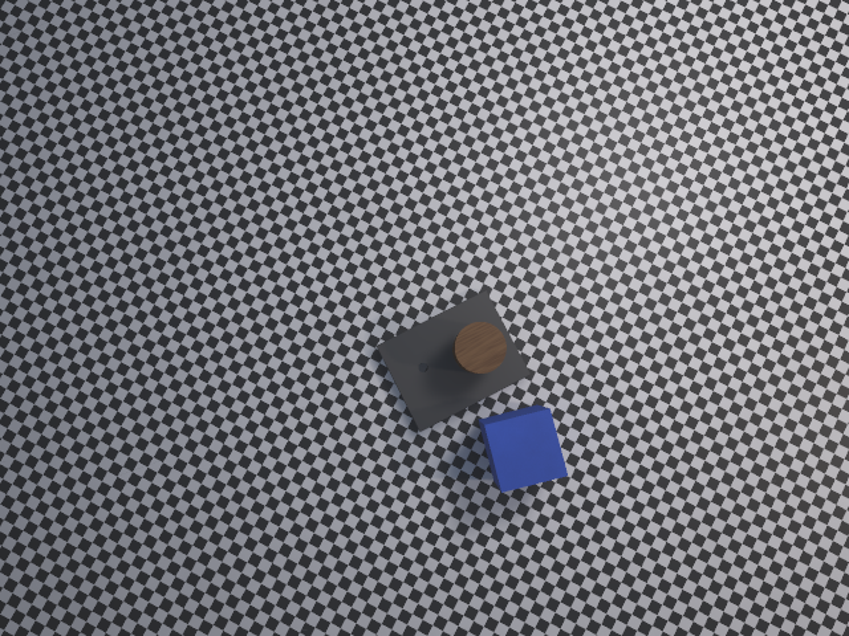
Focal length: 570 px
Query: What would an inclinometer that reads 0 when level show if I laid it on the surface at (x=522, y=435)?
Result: About 0°.
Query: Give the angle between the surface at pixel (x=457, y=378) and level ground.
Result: About 1°.
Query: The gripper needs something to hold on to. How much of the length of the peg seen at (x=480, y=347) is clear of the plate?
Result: About 3.2 cm.
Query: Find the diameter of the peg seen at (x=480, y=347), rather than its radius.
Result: About 3.5 cm.
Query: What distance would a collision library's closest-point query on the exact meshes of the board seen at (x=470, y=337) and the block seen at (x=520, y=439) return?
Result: About 1.2 cm.
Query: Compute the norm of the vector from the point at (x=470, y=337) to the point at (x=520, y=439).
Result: About 7.5 cm.
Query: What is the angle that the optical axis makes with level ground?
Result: About 84°.
